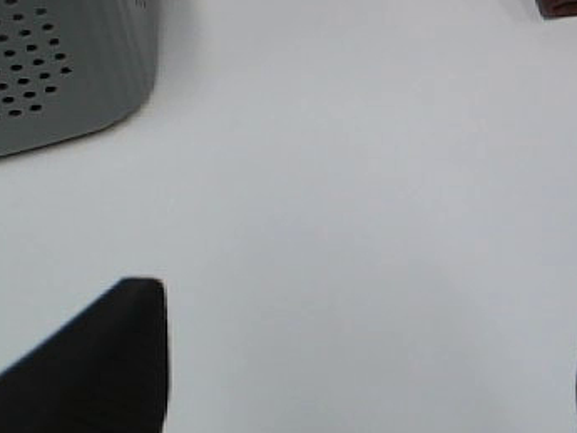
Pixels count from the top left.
the grey basket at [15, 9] left or right of hand ... Left.
forward TCP travel left to the grey basket ... 10.8 in.
